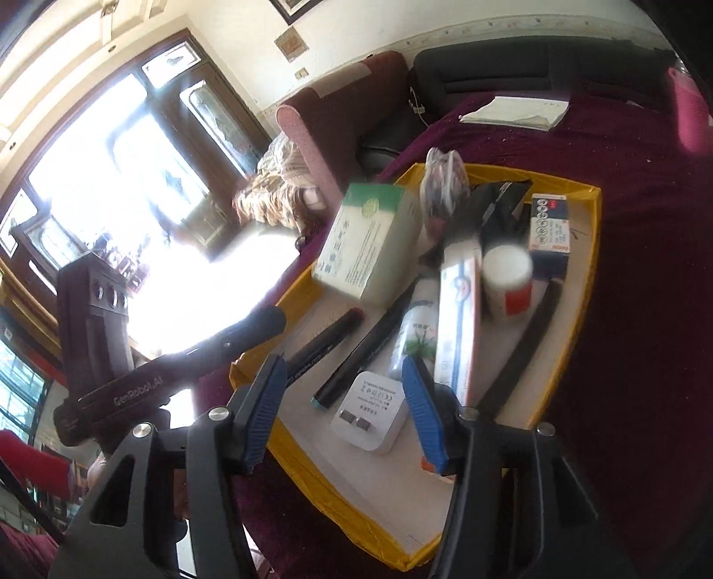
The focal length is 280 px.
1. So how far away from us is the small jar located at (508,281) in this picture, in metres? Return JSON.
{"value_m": 0.138}
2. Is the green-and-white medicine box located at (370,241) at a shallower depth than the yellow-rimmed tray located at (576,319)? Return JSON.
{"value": false}
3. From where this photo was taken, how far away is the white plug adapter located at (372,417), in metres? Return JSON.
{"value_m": 0.157}
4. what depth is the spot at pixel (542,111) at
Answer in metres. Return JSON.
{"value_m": 0.314}
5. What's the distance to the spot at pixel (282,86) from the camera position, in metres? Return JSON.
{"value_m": 2.054}
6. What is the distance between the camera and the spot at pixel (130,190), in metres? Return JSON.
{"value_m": 2.222}
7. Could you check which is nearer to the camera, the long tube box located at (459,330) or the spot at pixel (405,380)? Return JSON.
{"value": "spot at pixel (405,380)"}
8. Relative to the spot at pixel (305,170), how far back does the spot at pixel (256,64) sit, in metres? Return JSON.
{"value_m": 0.513}
